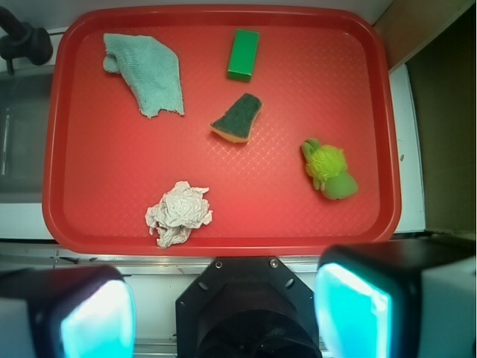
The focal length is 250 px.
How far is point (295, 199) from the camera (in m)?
0.29
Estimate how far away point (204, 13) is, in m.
0.30
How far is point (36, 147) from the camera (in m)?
0.29
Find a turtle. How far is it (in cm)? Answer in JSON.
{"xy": [329, 169], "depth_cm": 26.1}
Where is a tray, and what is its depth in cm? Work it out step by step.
Position in the image: (112, 223)
Edge pixels: (48, 131), (394, 131)
Span in the image = 394 − 48 = 346 px
Actual span ≈ 41.4 cm
Depth = focal length × actual span ÷ span in the image = 250 × 41.4 ÷ 346 = 29.9 cm
